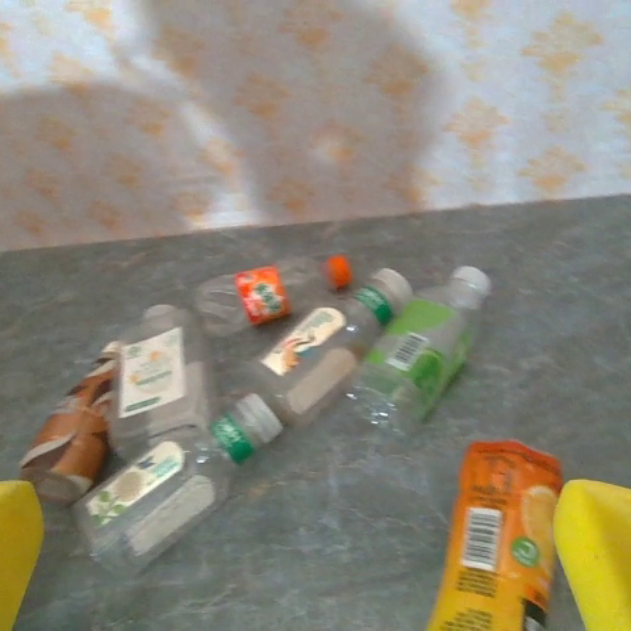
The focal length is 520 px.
> How big is the sideways gap from the hand to the orange-wrapped bottle at [494, 526], and which way? Tell me briefly.
From here, 11.2 centimetres to the right.
> In the wrist image, what vertical offset does the orange-wrapped bottle at [494, 526] have from the end effector's pointing axis? Tell me briefly.
The orange-wrapped bottle at [494, 526] is 16.3 centimetres down.
> How far away along the pointing direction is the orange-wrapped bottle at [494, 526] from the gripper fingertips? Tell me briefly.
Looks like 13.7 centimetres.
